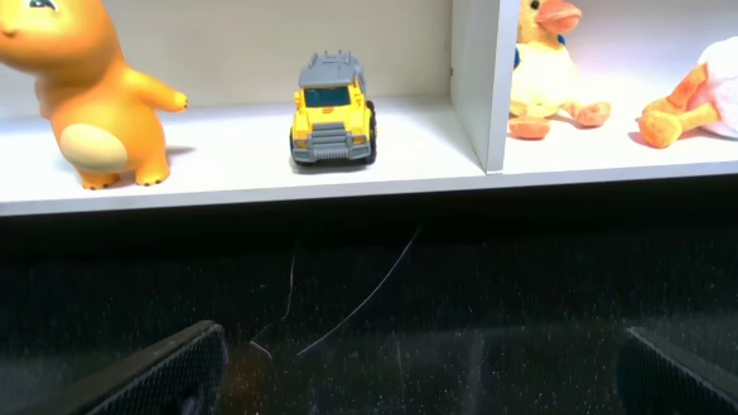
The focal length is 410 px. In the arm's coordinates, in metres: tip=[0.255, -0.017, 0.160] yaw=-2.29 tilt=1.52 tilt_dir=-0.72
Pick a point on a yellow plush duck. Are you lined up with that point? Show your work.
Yellow plush duck: pixel (548, 76)
Spot straight below the gripper: below the picture
Error right in the picture: about 0.114 m
Error up in the picture: about 0.315 m
Picture right, in the arm's axes = (cos(yaw), sin(yaw)) = (cos(-2.29), sin(-2.29)) = (-0.659, -0.752)
Picture up, in the arm's axes = (-sin(yaw), cos(yaw)) = (0.752, -0.659)
Move = error right * picture right + error up * picture up = 0.114 * (-0.659, -0.752) + 0.315 * (0.752, -0.659) = (0.162, -0.293) m
Target = tip + move = (0.255, -0.017) + (0.162, -0.293) = (0.417, -0.310) m
Distance to move = sqrt(0.162^2 + (-0.293)^2) = 0.335 m
Lined up (within 0.02 m)? 0.335 >= 0.02, so no
